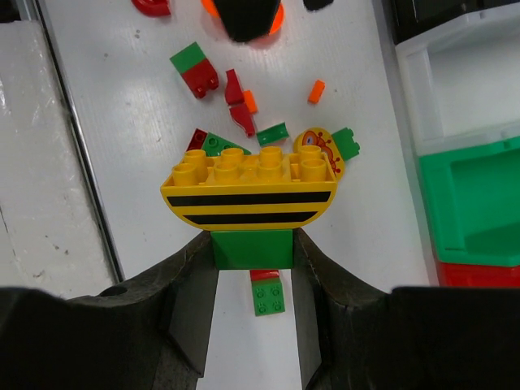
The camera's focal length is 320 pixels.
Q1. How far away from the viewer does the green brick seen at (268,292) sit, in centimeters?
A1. 33.0

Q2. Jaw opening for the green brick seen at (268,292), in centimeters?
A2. 3.2

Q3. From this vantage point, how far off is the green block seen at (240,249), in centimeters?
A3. 13.2

